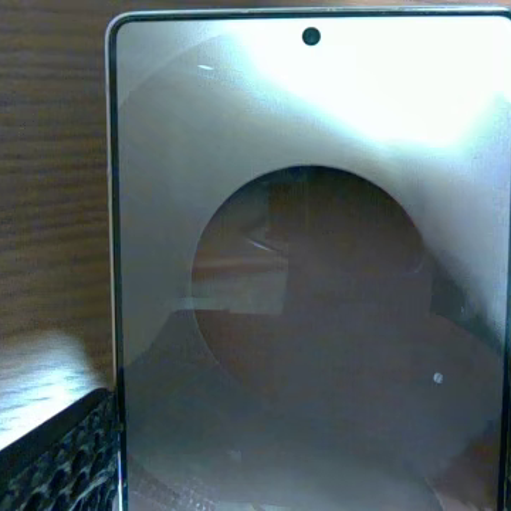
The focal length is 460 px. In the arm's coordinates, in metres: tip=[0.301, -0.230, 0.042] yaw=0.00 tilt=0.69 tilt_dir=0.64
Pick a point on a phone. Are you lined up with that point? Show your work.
Phone: at (315, 125)
Where the gripper would land if lowered vertically: (310, 419)
Error right in the image ≈ -0.005 m
Error up in the image ≈ 0.058 m
Image right, in the arm's axes = (cos(yaw), sin(yaw)) = (cos(0.00), sin(0.00)) = (1.000, 0.000)
Image up, in the arm's axes = (-sin(yaw), cos(yaw)) = (0.000, 1.000)
Move = error right × image right + error up × image up = -0.005 × (1.000, 0.000) + 0.058 × (0.000, 1.000) = (-0.005, 0.058) m
New position = tip + move = (0.301, -0.230) + (-0.005, 0.058) = (0.296, -0.172) m
Distance to move = √((-0.005)² + 0.058²) = 0.058 m
Lined up (within 0.02 m)? 0.058 ≥ 0.02, so no
